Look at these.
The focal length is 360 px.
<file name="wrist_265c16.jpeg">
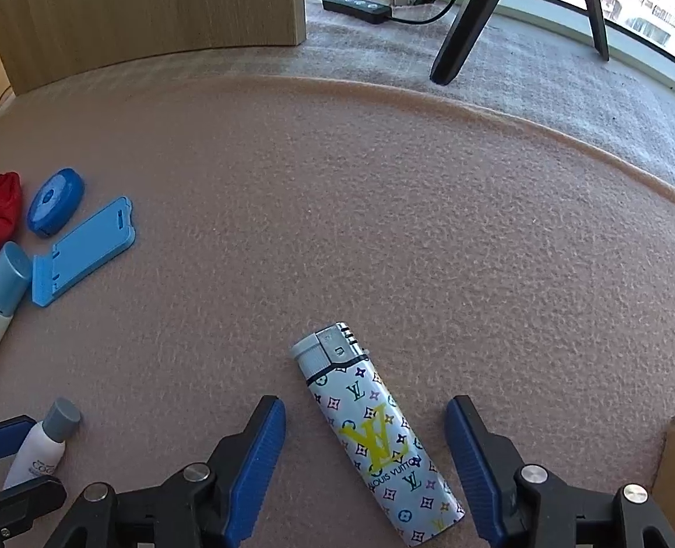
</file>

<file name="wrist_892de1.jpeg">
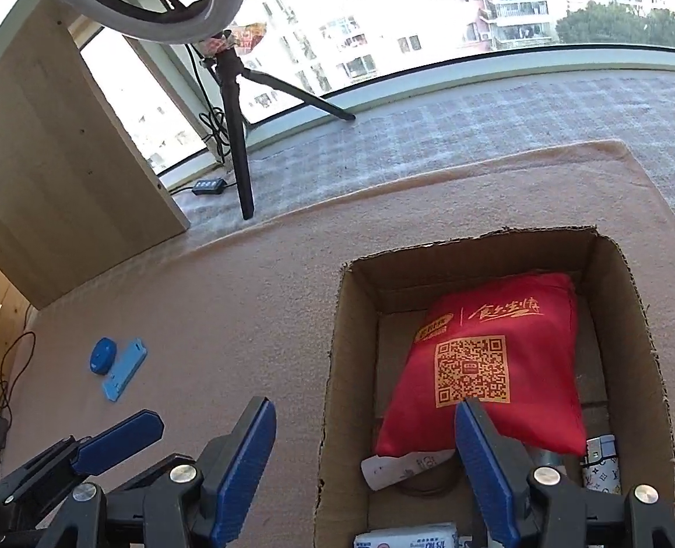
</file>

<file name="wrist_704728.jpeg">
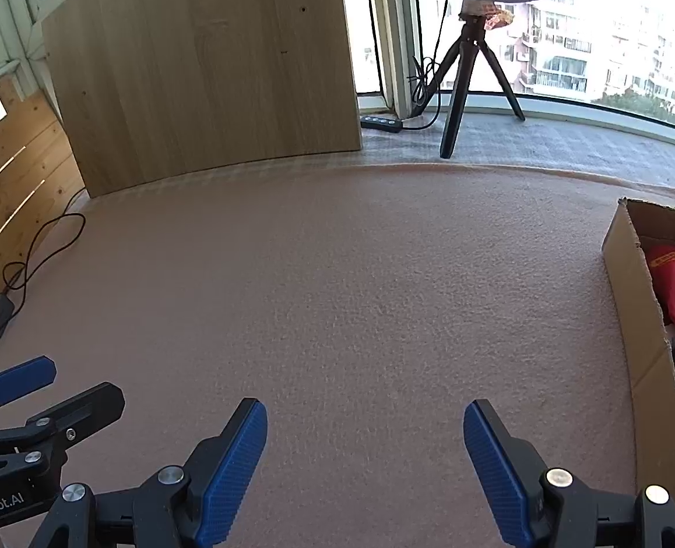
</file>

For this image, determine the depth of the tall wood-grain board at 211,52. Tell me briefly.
The camera sees the tall wood-grain board at 211,52 at a depth of 41.0 centimetres.

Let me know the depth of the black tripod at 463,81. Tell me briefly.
The range from the camera to the black tripod at 463,81 is 38.5 centimetres.

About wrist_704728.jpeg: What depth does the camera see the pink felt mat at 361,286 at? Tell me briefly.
The pink felt mat at 361,286 lies at roughly 30.5 centimetres from the camera.

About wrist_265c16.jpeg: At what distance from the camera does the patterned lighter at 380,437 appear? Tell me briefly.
The camera is separated from the patterned lighter at 380,437 by 10.6 centimetres.

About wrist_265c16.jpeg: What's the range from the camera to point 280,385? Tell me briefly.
From where the picture was taken, point 280,385 is about 12.7 centimetres away.

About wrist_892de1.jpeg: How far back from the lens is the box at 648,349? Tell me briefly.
Along the camera's viewing axis, the box at 648,349 is 12.4 centimetres out.

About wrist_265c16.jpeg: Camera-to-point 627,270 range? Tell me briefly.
The distance between the lens and point 627,270 is 13.1 centimetres.

